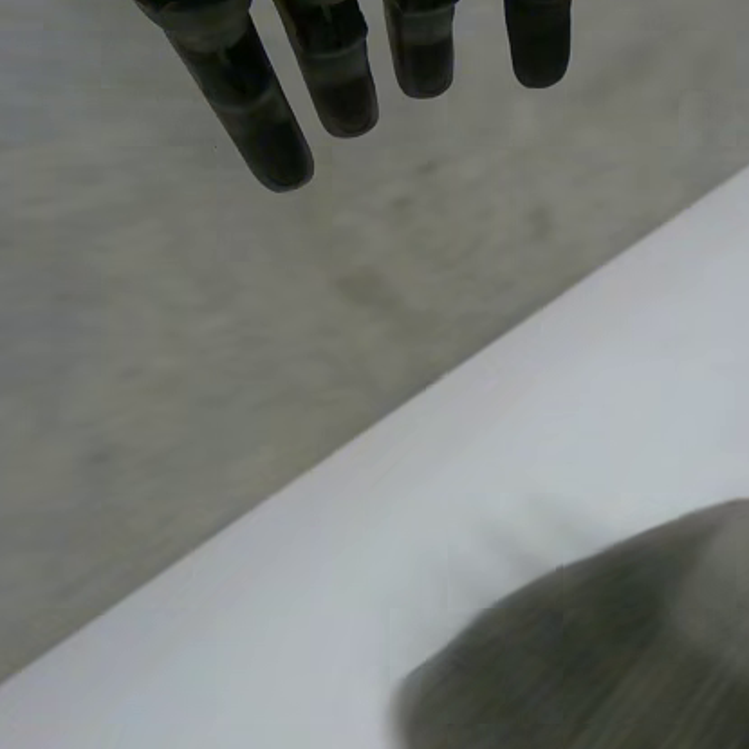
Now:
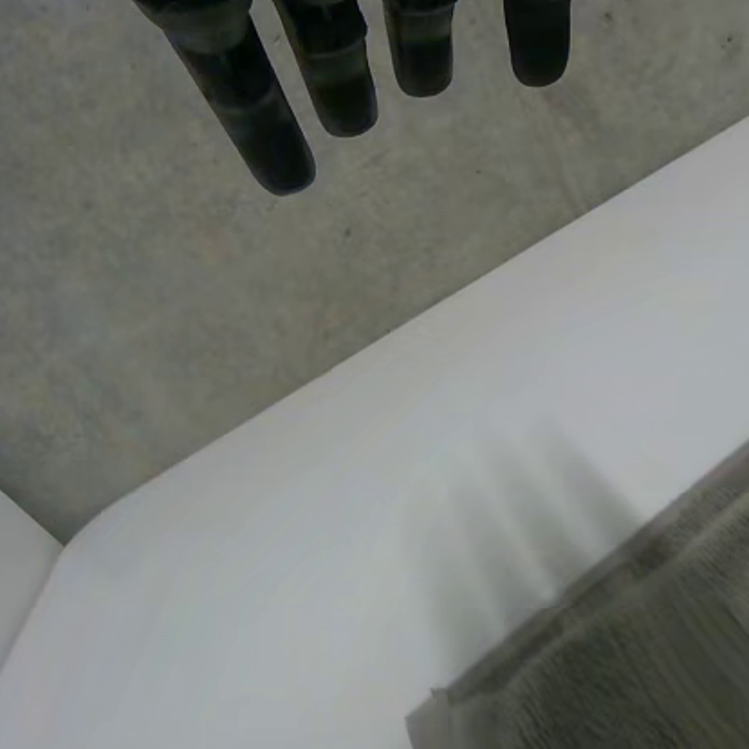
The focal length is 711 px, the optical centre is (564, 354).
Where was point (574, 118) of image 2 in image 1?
[374, 307]
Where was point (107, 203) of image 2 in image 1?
out of view
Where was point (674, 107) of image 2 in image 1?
[486, 288]
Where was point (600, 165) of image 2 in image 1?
[408, 354]
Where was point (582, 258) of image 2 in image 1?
[379, 467]
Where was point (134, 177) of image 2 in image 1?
out of view
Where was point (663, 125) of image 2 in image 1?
[476, 307]
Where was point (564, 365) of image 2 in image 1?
[325, 623]
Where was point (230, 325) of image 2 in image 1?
out of view
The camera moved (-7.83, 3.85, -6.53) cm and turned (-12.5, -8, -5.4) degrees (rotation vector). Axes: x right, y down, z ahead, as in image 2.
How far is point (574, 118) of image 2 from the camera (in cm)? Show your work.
Same point in image 1: (374, 307)
Lens distortion: small
Without the rotation = (374, 307) rotated by (12.5, 8, 5.4) degrees = (485, 136)
Parallax in x = 485 - 574 = -89 px
Pixels from centre = 485 - 564 = -79 px
Depth = (focal length × move right - pixels from centre × move ahead) / parallax = (711 × (-7.83) - (-79) × (-6.53)) / (-89) = (-5567.13 - 515.87) / (-89) = -6083 / (-89) = 68.3 cm
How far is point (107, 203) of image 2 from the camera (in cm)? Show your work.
Same point in image 1: out of view, so can't triangulate
Depth by eye ≈ 57.0 cm
